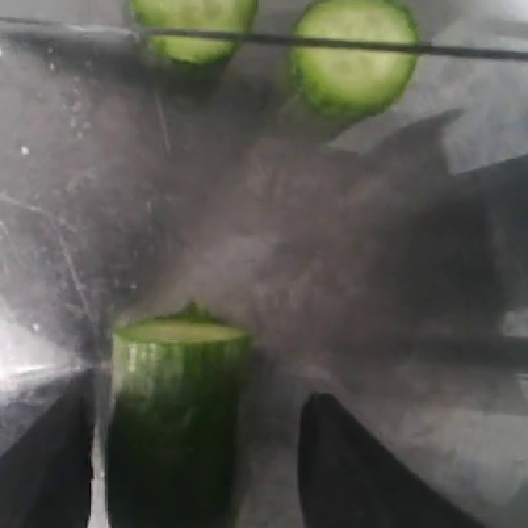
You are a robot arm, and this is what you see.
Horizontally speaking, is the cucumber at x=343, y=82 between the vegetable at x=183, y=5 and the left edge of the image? no
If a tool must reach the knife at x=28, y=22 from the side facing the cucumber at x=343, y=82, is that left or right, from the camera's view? right
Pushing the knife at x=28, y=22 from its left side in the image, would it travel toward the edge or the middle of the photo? the middle
